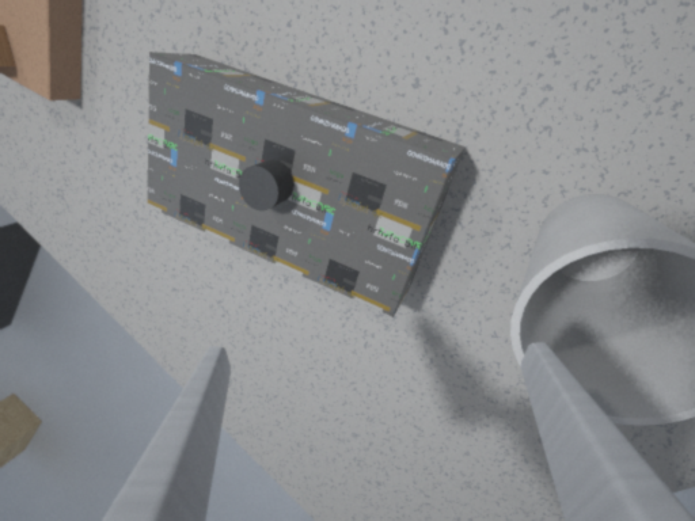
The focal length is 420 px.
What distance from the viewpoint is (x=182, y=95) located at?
0.232m

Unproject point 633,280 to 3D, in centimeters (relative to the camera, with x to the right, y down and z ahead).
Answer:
(14.0, 1.0, 20.5)

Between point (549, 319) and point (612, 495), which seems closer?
point (612, 495)

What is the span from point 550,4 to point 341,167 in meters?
0.119

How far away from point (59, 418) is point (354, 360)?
2.566 metres

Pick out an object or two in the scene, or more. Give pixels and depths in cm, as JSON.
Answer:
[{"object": "box", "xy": [331, 162], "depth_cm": 21.4}, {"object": "cap", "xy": [266, 185], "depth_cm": 21.3}, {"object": "cup", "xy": [614, 307], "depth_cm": 20.0}]

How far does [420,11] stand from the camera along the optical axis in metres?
0.208

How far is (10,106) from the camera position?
0.343 metres

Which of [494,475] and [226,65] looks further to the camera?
[494,475]

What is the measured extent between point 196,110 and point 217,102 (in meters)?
0.016

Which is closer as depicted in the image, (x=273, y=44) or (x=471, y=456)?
(x=273, y=44)

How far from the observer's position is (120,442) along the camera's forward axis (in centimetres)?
207.4

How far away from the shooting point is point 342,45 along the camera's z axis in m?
0.228

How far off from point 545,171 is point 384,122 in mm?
87

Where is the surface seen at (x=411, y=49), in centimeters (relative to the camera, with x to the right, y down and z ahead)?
(3.3, -10.9, 21.6)

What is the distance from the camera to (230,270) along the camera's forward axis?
0.323 meters

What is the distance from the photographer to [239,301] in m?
0.332

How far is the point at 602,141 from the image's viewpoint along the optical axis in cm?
20.1
